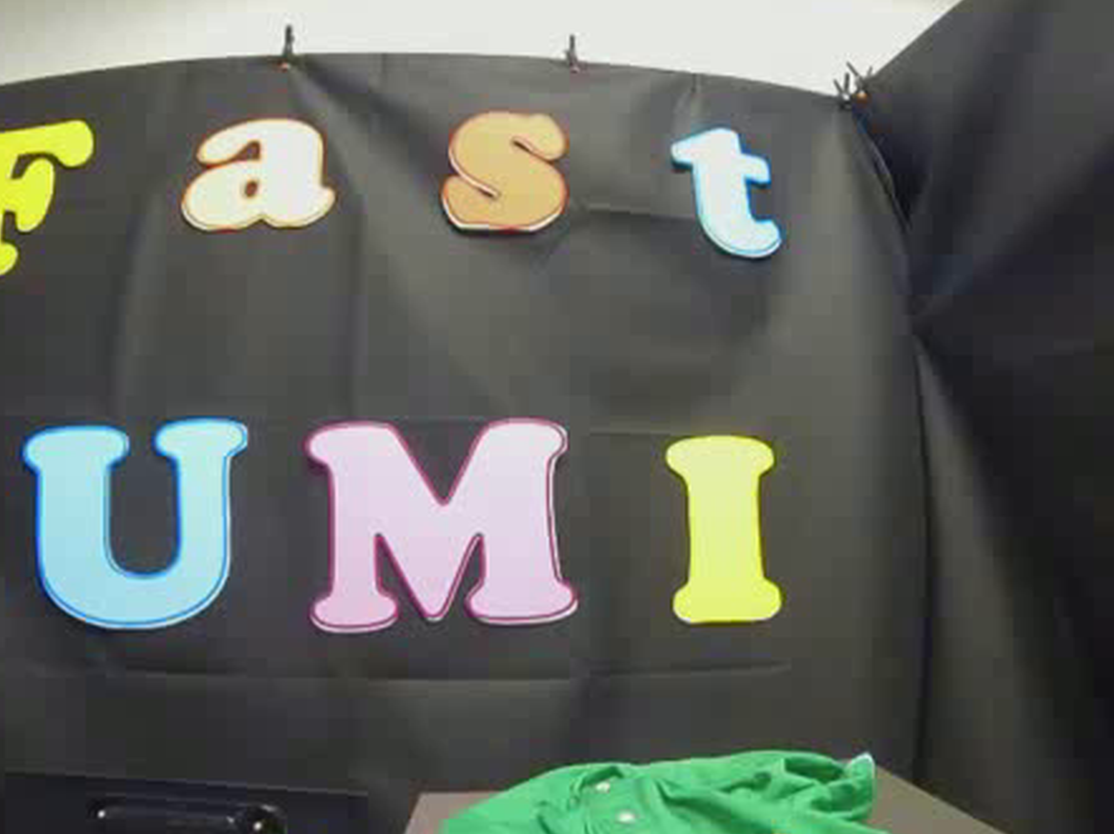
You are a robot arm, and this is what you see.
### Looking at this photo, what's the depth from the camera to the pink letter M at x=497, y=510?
108.9 cm

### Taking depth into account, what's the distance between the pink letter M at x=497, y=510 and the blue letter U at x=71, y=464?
58.9 cm

